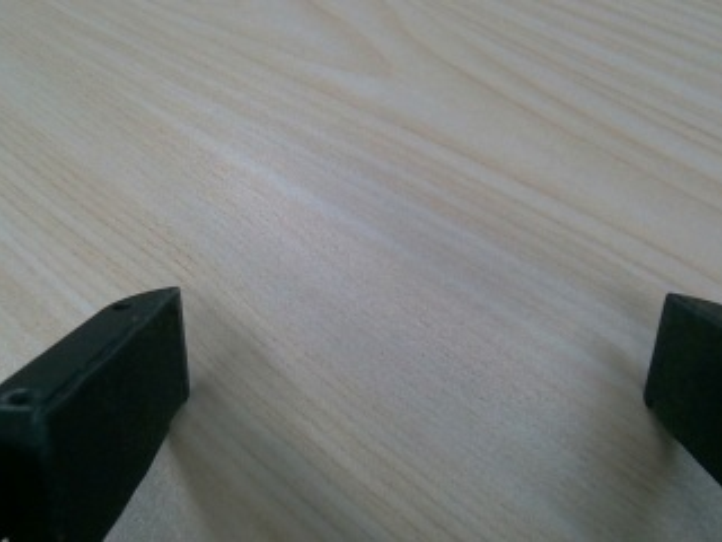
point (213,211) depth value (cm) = 12
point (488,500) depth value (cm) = 9
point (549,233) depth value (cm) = 11
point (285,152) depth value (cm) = 13
